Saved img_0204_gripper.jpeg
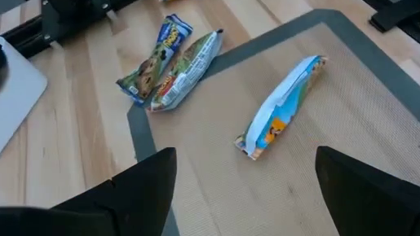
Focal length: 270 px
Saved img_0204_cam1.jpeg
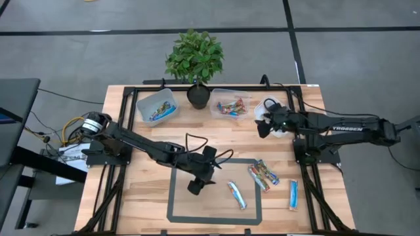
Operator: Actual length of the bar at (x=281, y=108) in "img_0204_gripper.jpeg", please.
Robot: Approximately 0.127 metres.
